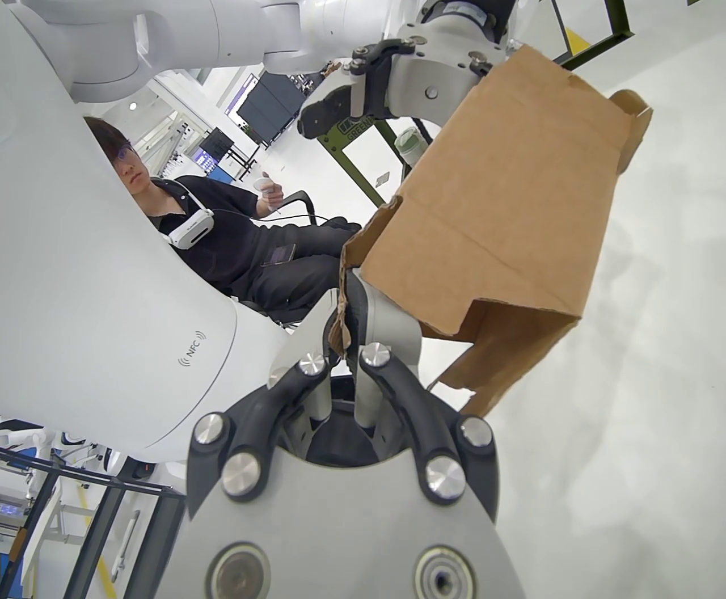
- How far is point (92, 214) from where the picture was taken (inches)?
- ~8.6 inches
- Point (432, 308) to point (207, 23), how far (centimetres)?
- ~45.6 centimetres
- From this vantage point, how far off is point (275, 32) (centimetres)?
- ~35.4 centimetres
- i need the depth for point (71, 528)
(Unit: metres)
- ~2.142 metres
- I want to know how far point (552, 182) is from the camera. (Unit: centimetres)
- ~10.8 centimetres
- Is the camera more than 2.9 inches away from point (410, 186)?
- yes
